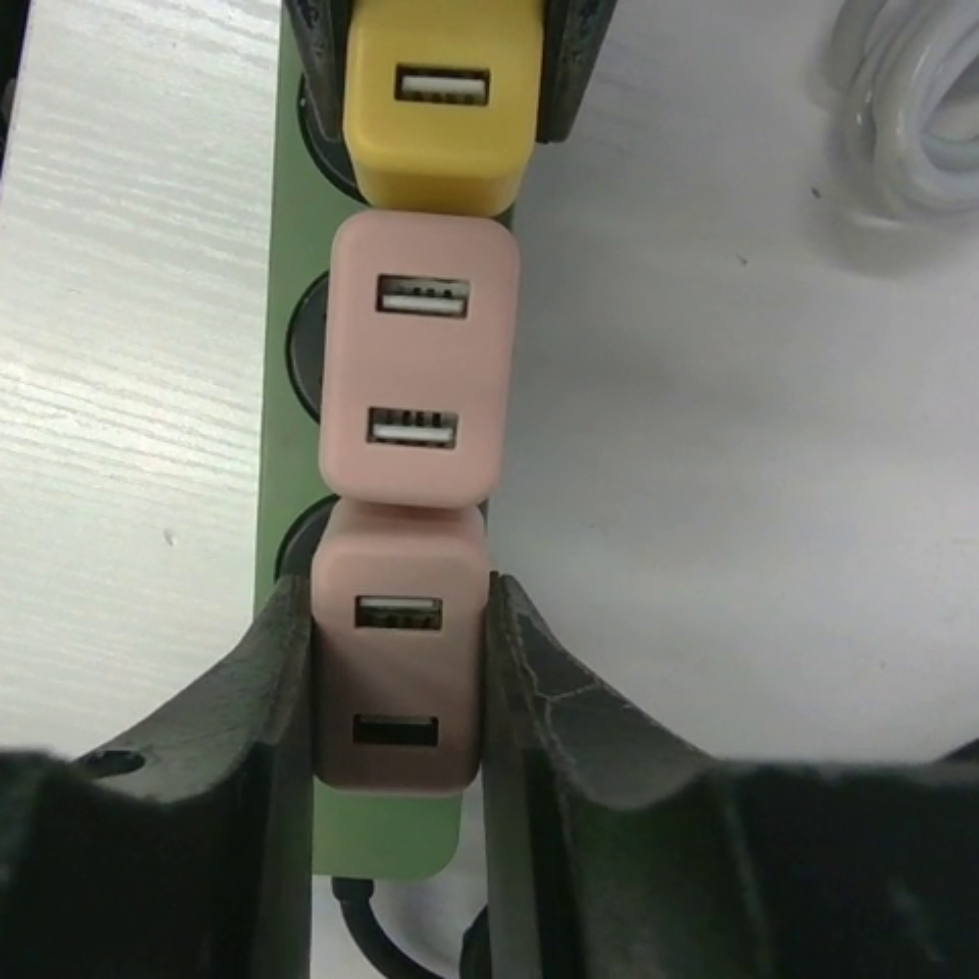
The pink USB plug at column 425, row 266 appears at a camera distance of 11.9cm.
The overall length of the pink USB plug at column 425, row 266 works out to 4.0cm.
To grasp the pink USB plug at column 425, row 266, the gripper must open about 2.6cm.
